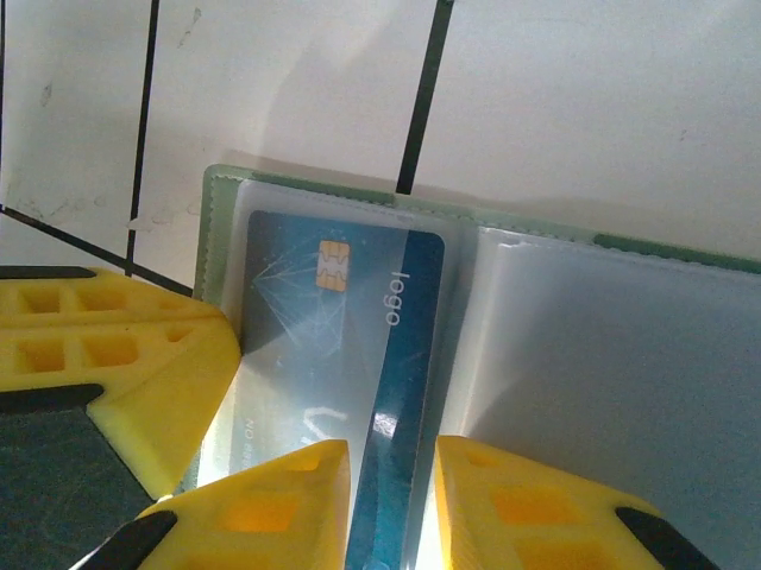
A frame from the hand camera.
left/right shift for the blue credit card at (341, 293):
0.4 inches left.
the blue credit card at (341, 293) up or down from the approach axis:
Up.
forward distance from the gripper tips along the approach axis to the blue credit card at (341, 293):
1.1 inches.
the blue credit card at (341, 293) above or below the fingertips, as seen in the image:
Above.
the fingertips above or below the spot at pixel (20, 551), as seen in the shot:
Above.
